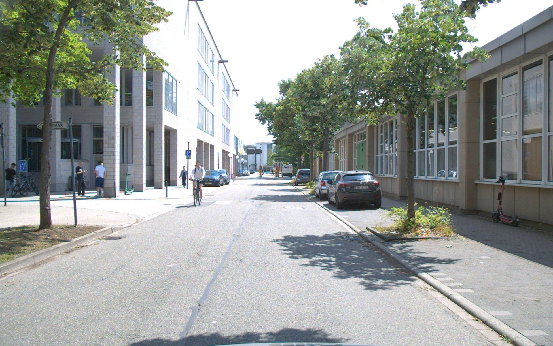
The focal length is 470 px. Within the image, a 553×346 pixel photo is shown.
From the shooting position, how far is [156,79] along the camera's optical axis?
116 ft

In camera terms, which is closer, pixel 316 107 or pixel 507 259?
pixel 507 259

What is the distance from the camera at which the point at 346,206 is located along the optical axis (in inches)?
752

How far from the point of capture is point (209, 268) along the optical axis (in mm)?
7213

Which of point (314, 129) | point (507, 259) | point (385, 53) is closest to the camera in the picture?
point (507, 259)

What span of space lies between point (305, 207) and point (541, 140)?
972 centimetres

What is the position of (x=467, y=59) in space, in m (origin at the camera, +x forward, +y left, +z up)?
(9.07, -3.63, 2.05)

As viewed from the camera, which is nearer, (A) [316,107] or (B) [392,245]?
(B) [392,245]

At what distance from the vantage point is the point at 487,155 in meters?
15.0

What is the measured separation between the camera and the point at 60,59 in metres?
12.6

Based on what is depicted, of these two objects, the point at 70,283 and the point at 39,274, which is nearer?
the point at 70,283

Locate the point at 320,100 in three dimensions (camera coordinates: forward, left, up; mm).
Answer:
(26922, -2255, 3821)

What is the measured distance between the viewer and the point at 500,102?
13.8m

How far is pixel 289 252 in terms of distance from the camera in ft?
28.8

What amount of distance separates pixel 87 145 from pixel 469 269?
110 feet

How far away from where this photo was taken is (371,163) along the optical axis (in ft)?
99.4

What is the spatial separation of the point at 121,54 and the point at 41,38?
117 inches

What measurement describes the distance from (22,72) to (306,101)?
71.5ft

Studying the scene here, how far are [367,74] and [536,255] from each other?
16.8 ft

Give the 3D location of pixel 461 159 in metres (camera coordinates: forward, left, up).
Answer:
(15.43, -6.00, 0.34)

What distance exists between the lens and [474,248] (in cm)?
886

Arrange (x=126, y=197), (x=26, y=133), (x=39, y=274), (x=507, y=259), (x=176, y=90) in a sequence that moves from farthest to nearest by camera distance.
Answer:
(x=176, y=90) → (x=26, y=133) → (x=126, y=197) → (x=507, y=259) → (x=39, y=274)

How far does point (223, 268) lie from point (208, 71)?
56170 mm
